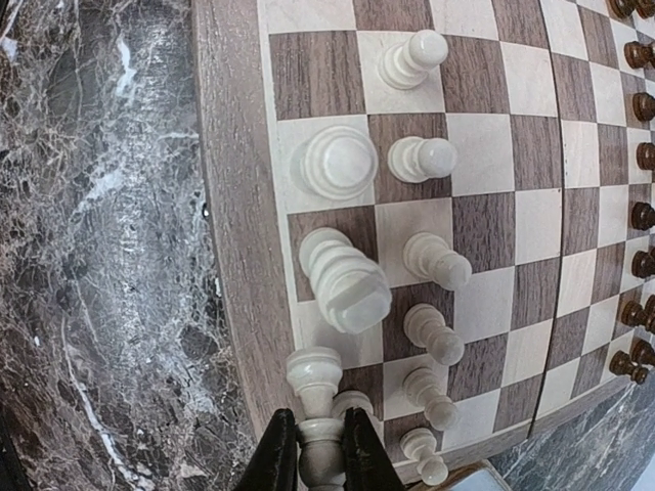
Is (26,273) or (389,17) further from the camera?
(26,273)

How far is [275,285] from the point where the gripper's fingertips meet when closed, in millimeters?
48

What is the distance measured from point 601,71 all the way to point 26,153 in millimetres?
274

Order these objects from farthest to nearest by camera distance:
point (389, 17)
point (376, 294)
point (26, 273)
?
point (26, 273), point (389, 17), point (376, 294)

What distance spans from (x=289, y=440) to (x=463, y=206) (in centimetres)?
9.8

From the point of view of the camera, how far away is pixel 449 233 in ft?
0.40

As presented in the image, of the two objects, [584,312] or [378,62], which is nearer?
[378,62]

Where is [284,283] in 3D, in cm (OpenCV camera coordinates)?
(-1.2, 1.3, 11.8)

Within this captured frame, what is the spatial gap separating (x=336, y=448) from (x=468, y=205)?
9.5 centimetres

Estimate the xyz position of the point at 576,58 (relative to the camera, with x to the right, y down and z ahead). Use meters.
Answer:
(0.120, -0.087, 0.115)

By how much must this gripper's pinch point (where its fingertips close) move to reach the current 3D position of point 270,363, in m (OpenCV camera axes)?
(-0.018, -0.009, 0.031)

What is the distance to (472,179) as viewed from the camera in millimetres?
120

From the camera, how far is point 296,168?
11.1 centimetres

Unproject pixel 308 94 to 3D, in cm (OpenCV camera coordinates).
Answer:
(-0.3, -4.9, 10.7)

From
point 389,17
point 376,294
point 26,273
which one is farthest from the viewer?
point 26,273

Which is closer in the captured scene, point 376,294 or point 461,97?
point 376,294

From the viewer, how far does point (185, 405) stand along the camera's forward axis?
15.0 centimetres

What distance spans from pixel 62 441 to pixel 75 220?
0.13m

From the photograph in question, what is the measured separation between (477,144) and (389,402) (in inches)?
4.26

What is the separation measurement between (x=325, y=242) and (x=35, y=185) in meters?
0.13

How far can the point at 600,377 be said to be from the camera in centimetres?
15.8

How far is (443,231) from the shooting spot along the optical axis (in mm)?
122

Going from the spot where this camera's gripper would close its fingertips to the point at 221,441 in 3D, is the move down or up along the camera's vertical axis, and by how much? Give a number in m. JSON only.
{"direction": "down", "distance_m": 0.048}

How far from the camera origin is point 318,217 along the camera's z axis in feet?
0.38

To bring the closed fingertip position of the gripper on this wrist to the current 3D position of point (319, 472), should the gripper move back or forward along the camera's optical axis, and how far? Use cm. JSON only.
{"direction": "back", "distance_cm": 2.0}

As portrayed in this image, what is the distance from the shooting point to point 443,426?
0.358 ft

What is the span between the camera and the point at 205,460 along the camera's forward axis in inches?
6.23
